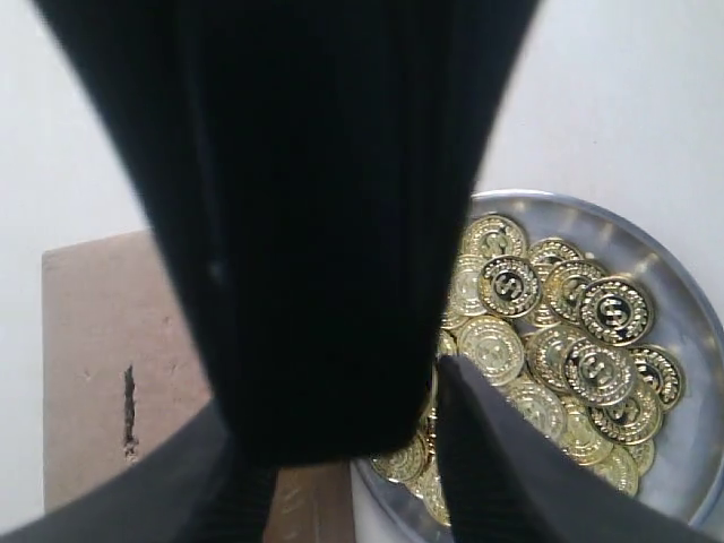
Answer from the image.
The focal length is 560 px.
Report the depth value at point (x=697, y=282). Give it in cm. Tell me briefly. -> 27.2 cm or so.
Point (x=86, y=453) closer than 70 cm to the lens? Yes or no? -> Yes
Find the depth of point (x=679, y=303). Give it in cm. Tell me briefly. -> I'd say 27.1 cm.
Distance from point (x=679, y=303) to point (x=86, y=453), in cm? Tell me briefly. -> ~30.5 cm
